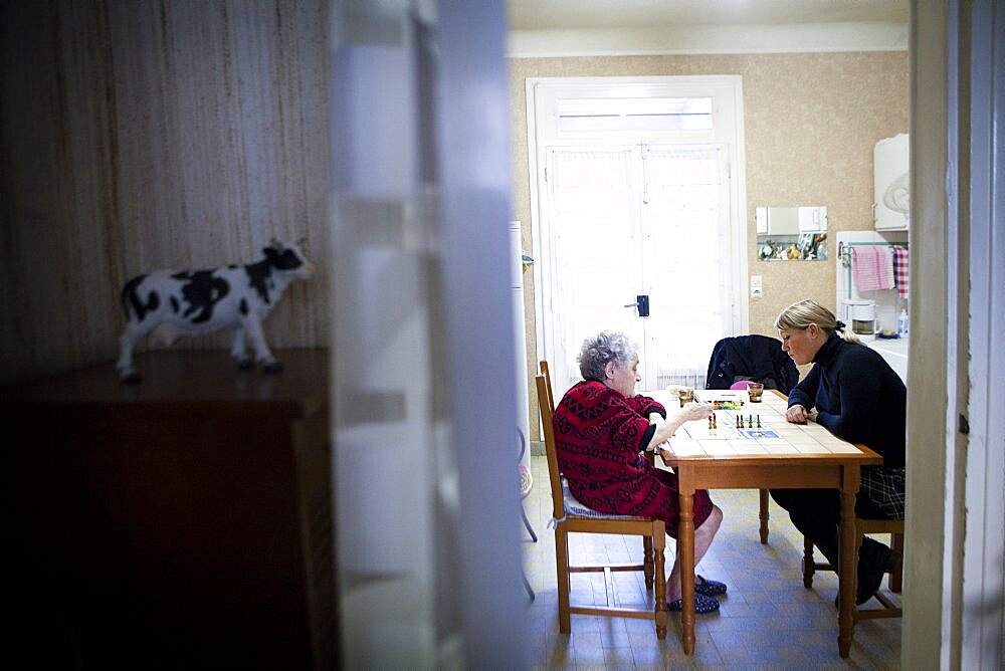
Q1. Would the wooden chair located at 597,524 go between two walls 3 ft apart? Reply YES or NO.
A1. YES

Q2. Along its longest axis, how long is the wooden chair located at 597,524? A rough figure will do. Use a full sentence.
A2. Measured end to end, the wooden chair located at 597,524 is approximately 3 ft.

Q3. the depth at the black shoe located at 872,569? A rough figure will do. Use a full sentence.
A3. The black shoe located at 872,569 appears at a camera distance of 12 ft.

